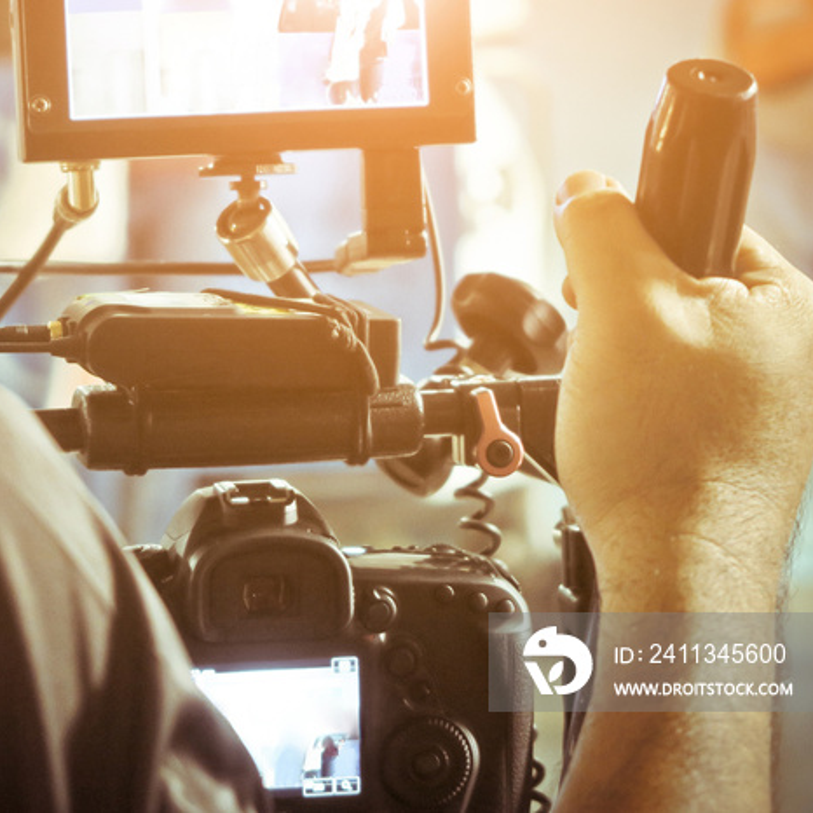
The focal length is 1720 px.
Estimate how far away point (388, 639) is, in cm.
62.5
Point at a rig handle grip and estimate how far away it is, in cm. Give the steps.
Position in the image: (700, 164)
Edge pixels: (691, 273), (707, 60)
Size in pixels = sqrt((707 - 691)^2 + (273 - 60)^2) = 214 px
Actual size: about 6.9 cm
Distance from the camera = focal length * actual size / size in pixels = 1720 * 6.9 / 214 = 55.5 cm
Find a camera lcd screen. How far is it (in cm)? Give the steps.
Position in the image: (295, 721)
Edge pixels: (199, 667), (360, 768)
Size in pixels = sqrt((360 - 199)^2 + (768 - 667)^2) = 190 px
Actual size: about 6.8 cm
Distance from the camera = focal length * actual size / size in pixels = 1720 * 6.8 / 190 = 61.6 cm
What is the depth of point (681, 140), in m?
0.562
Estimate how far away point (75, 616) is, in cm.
38.9
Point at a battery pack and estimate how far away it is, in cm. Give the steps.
Position in the image: (220, 344)
Edge pixels: (63, 330), (398, 355)
Size in pixels = sqrt((398 - 63)^2 + (355 - 330)^2) = 336 px
Actual size: about 11.2 cm
Distance from the camera = focal length * actual size / size in pixels = 1720 * 11.2 / 336 = 57.3 cm
